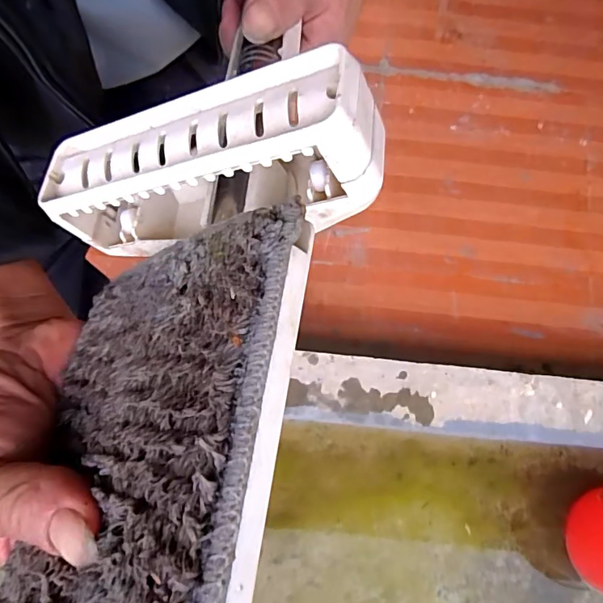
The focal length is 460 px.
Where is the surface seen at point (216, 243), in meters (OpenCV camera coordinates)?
(-0.027, -0.018, 0.155)

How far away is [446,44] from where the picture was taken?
1419mm

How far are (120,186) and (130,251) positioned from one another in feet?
0.137

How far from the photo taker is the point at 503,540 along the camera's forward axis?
1024 mm

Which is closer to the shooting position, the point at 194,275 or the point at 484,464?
the point at 194,275

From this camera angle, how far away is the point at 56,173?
22.4 centimetres

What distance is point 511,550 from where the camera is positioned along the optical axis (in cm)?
102.7

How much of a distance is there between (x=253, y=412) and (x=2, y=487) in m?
0.092

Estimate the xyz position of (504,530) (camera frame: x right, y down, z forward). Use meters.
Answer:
(0.480, 0.544, 1.028)

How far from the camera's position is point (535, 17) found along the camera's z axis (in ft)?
4.799

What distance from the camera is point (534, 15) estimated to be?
146.9 cm

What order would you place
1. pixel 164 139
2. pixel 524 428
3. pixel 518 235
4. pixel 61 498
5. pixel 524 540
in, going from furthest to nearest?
pixel 518 235 → pixel 524 540 → pixel 524 428 → pixel 164 139 → pixel 61 498

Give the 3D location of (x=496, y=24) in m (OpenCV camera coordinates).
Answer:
(0.603, -0.834, 1.458)

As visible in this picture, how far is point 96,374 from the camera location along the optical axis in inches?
6.97

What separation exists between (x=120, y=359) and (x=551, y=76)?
162.6 centimetres

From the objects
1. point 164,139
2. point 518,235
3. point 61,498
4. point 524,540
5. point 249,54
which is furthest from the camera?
point 518,235

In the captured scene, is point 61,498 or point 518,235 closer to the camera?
point 61,498

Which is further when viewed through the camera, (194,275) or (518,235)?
(518,235)

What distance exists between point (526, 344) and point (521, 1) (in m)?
1.094

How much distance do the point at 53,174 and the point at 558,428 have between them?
3.243 feet

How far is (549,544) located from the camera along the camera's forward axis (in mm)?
1019

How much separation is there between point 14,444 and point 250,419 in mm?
101

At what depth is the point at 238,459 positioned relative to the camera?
0.351 feet
